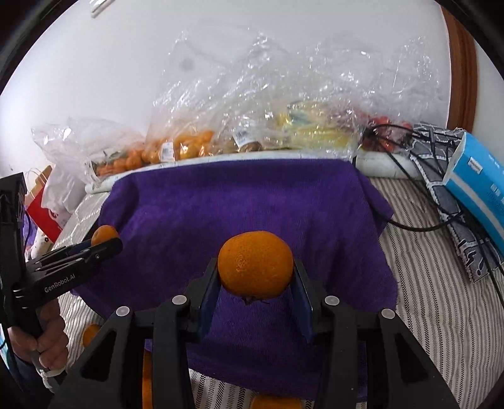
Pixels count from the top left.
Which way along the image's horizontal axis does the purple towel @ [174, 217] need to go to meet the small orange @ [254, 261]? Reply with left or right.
Right.
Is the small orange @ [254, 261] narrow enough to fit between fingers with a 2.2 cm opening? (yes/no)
No.
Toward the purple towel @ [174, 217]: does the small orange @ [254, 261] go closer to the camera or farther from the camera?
Farther.
